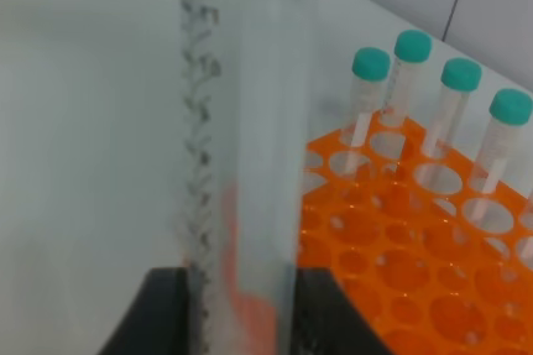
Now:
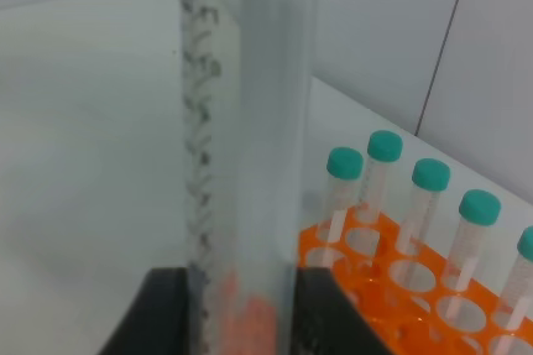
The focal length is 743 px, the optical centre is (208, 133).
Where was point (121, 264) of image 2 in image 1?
[142, 170]
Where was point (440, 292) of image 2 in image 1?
[467, 195]
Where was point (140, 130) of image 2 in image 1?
[158, 37]
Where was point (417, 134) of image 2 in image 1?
[444, 38]
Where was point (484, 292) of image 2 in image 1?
[512, 194]
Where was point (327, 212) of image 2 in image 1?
[351, 114]
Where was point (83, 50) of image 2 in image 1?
out of view
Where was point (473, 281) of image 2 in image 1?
[500, 183]
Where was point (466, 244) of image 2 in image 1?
[496, 145]
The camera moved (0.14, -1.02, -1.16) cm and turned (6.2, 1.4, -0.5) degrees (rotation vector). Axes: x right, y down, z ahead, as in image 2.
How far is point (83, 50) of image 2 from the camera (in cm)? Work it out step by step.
Same point in image 1: out of view, so can't triangulate
Estimated depth ≈ 78.6 cm
